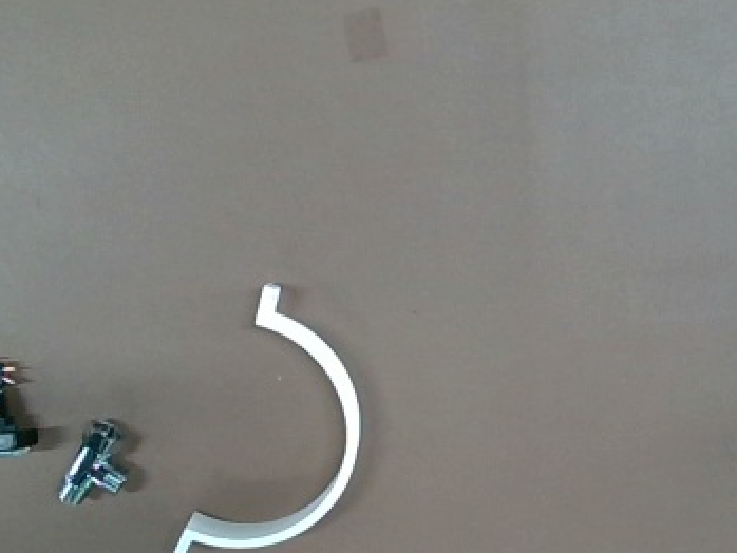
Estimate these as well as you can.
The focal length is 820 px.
**Question:** Find the depth of point (41, 53). Answer in meters.
**Answer:** Approximately 0.535 m

**Question:** Is the separation between point (539, 326) and the camera under 1.2 m?
**Answer:** Yes

**Question:** Let me know the depth of point (288, 77). Answer in meters.
**Answer:** Approximately 0.529 m

**Question:** How far is point (421, 490) from where the picture was taken in meters?
**Answer:** Approximately 0.542 m

**Question:** Estimate the distance between the camera and point (208, 150). Answer in meters.
**Answer:** Approximately 0.534 m

